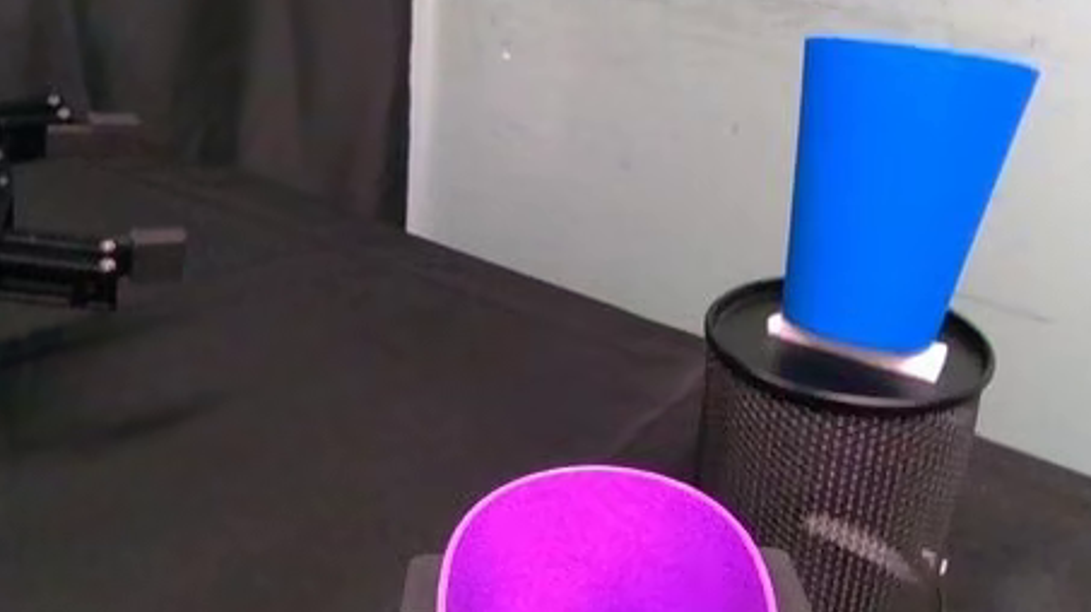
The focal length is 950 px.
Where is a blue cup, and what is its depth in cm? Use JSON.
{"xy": [906, 128], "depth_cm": 24.4}
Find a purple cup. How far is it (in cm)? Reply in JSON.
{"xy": [608, 603], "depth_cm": 16.9}
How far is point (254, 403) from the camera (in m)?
0.42
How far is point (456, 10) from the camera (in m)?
0.94
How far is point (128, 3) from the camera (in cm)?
79.2
